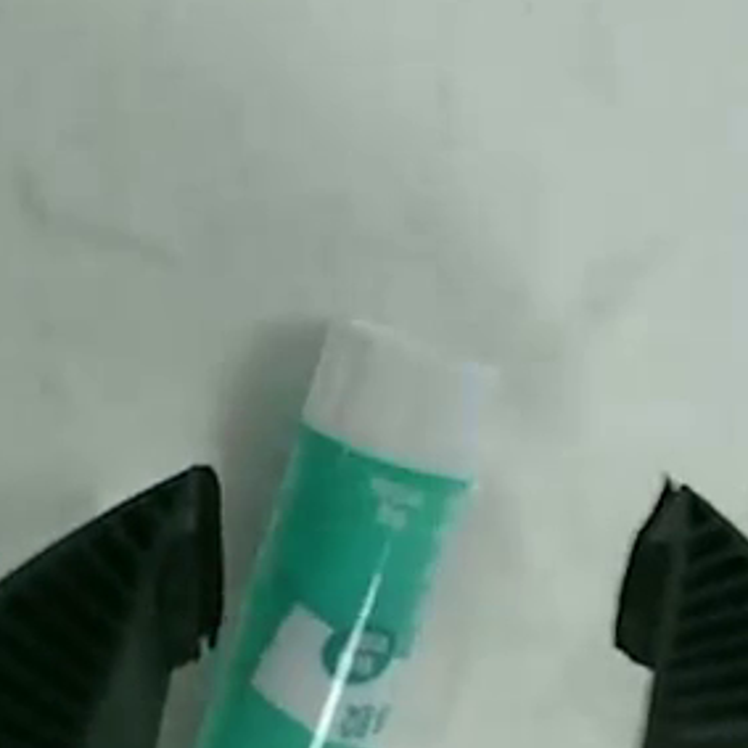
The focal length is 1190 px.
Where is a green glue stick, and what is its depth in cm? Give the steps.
Pixel: (387, 437)
Opposite edges: (235, 632), (394, 684)
Size in pixels = sqrt((394 - 235)^2 + (684 - 632)^2) = 167 px
Actual size: about 2.0 cm
Distance = focal length * actual size / size in pixels = 1190 * 2.0 / 167 = 14.3 cm
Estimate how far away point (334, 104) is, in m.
0.156
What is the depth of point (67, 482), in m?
0.159
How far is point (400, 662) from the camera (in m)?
0.144
